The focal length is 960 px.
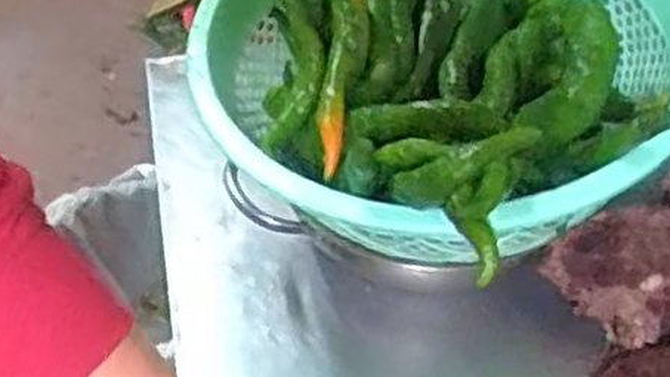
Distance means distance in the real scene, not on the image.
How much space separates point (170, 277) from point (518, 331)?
243mm

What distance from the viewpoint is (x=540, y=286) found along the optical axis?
25.15 inches

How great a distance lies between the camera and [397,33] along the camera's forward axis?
611 millimetres

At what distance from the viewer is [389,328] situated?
0.640m

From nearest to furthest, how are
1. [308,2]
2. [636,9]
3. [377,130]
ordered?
[377,130] → [308,2] → [636,9]

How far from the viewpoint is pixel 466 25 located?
2.124ft

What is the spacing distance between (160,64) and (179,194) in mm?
139

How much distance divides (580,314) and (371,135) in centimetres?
19.8

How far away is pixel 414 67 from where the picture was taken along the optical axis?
0.612 m

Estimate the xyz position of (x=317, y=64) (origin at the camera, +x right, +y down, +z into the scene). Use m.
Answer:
(-0.011, -0.075, 0.581)

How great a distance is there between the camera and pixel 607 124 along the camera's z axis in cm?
53.4

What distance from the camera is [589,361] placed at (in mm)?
609

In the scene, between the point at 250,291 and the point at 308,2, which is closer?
the point at 308,2

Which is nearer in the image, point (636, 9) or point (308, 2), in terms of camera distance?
point (308, 2)

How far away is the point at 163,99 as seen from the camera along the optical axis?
2.597ft

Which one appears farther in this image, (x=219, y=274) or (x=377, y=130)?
(x=219, y=274)

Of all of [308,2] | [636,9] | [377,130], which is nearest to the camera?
[377,130]

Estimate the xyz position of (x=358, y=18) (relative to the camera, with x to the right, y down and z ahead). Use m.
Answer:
(0.014, -0.101, 0.569)

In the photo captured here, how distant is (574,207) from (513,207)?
3.4 cm

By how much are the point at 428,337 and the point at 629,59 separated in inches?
9.50

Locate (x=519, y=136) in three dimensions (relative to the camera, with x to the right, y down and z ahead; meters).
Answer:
(0.089, -0.025, 0.456)

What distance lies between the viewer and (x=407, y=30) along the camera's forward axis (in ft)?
2.015

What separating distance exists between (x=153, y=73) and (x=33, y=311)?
49.7cm
